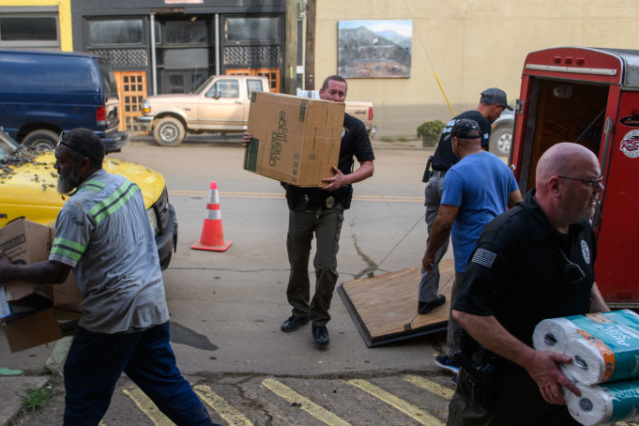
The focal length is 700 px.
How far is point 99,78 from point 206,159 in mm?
3158

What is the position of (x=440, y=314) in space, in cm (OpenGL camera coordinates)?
(96, -81, -569)

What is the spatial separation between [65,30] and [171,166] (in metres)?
9.82

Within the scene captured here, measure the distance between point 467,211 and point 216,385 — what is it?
2066 mm

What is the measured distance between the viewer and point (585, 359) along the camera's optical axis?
257 cm

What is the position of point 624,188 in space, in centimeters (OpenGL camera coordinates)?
(226, 19, -543)

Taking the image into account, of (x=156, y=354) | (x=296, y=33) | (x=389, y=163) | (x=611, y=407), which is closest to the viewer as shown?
(x=611, y=407)

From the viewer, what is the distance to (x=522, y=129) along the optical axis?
22.6ft

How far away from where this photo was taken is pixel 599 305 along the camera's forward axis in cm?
313

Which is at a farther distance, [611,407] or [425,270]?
[425,270]

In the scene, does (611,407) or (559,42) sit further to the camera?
(559,42)

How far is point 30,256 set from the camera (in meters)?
3.13

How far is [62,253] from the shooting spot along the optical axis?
3033 mm

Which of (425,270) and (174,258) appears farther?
(174,258)

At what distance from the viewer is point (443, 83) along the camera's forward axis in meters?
22.4

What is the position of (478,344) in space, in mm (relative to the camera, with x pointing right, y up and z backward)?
(658, -550, -2985)

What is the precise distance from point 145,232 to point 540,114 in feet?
16.0

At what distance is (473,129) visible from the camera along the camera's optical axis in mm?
4683

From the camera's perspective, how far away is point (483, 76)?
73.5 ft

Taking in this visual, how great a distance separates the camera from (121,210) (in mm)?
3216

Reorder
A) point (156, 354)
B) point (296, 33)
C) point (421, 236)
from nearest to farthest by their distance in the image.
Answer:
1. point (156, 354)
2. point (421, 236)
3. point (296, 33)

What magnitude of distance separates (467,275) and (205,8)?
67.3 feet

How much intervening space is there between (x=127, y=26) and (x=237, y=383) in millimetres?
19415
